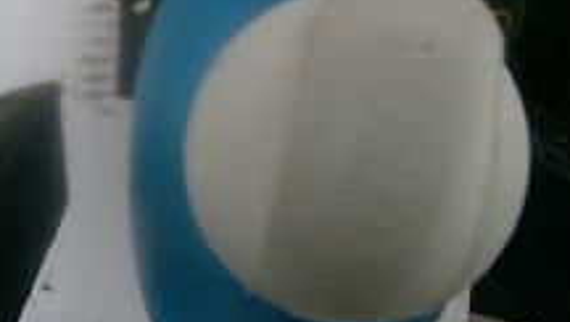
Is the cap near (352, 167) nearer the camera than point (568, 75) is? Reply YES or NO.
YES
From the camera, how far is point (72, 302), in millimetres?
356 millimetres
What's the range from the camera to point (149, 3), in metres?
0.088 metres
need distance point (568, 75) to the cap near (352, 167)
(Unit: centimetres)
50.5 centimetres
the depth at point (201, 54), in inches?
2.8 inches
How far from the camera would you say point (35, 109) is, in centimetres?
10.9 centimetres
